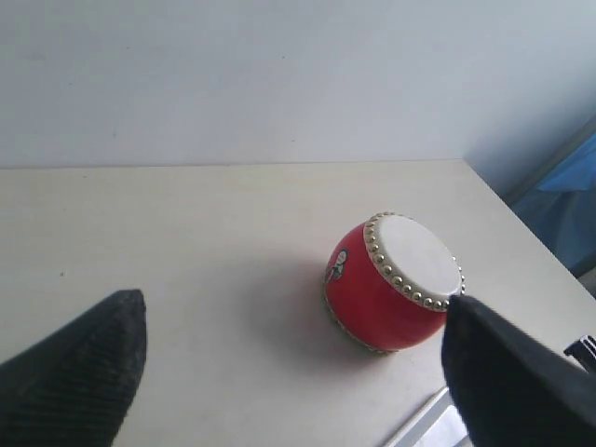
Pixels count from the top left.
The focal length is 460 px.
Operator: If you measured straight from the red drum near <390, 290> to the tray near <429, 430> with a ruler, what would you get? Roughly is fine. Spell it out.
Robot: one hundred fifty millimetres
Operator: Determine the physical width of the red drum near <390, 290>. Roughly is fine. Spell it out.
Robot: one hundred thirty-three millimetres
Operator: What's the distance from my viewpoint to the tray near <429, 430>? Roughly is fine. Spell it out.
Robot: four hundred fifty-seven millimetres
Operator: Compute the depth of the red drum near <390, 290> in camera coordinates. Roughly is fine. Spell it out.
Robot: four hundred thirty-four millimetres
